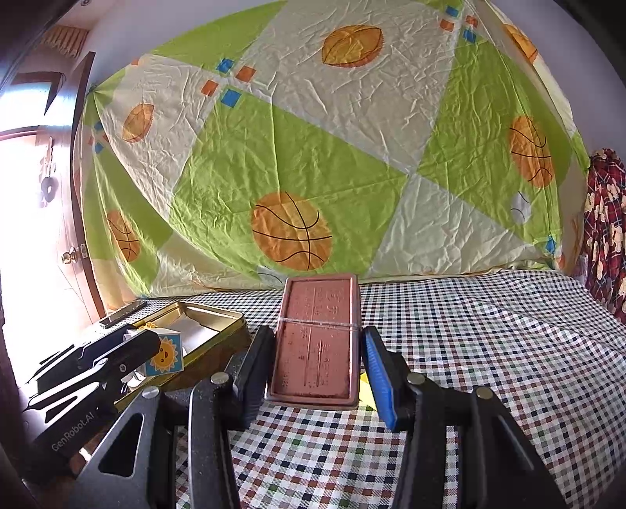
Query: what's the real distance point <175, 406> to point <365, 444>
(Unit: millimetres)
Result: 160 mm
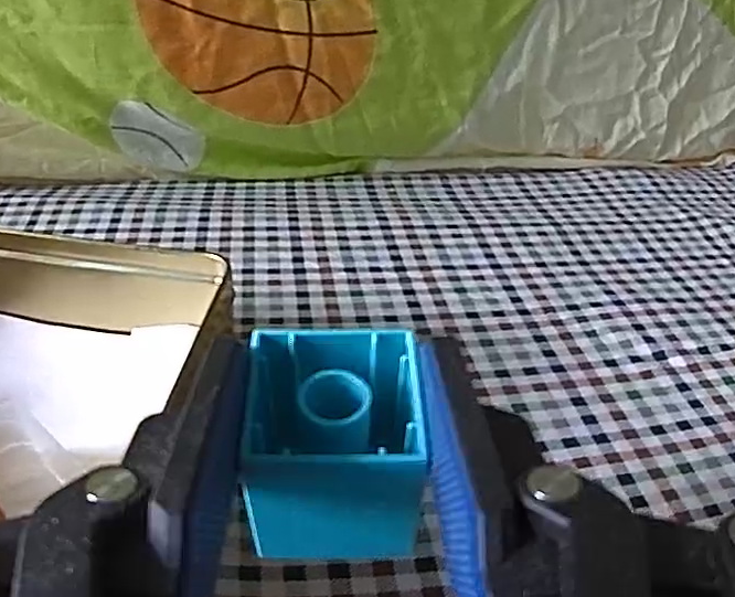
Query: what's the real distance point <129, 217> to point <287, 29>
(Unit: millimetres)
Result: 155 mm
